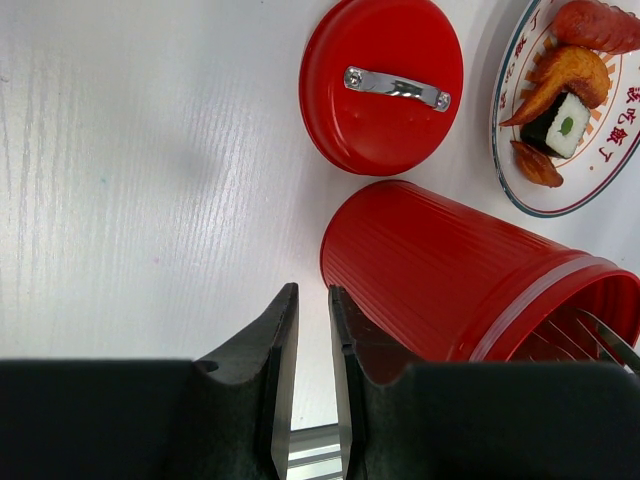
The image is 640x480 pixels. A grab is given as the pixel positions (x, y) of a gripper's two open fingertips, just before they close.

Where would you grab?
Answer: [[394, 117], [406, 58]]

